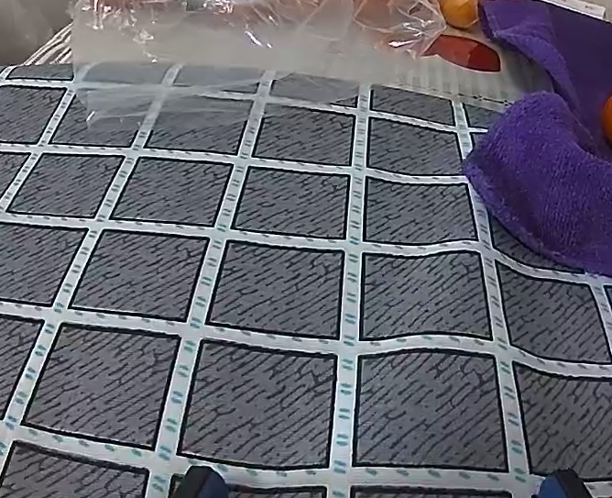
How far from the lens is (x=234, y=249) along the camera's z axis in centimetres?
17.3

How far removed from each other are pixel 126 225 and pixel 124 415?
0.234 feet

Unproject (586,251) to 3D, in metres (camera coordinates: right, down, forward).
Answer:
(0.093, -0.001, 0.171)

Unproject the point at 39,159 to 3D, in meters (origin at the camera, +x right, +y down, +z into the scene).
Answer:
(-0.105, -0.038, 0.203)

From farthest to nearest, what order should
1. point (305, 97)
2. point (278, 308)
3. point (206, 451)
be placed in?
point (305, 97) > point (278, 308) > point (206, 451)

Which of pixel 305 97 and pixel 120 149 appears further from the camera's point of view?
pixel 305 97

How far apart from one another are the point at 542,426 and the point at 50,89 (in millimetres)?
233

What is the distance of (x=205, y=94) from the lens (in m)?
0.23

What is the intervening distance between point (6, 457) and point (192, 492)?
55 mm

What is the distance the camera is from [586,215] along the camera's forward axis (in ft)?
0.54

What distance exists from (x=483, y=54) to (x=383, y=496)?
28.2 cm

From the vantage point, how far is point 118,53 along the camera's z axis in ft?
0.80

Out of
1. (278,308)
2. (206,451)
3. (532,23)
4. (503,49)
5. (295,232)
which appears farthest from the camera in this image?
(503,49)

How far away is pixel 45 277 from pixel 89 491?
0.241 ft

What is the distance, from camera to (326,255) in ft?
0.56

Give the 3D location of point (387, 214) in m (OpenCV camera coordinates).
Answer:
(0.027, -0.012, 0.187)

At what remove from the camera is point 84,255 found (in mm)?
169

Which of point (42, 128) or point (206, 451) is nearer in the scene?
point (206, 451)

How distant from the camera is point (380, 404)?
133mm

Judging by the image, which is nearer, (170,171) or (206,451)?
(206,451)

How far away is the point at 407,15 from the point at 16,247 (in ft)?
0.61

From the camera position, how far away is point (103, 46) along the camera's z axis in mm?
241

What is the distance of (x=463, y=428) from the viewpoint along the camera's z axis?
12.6cm
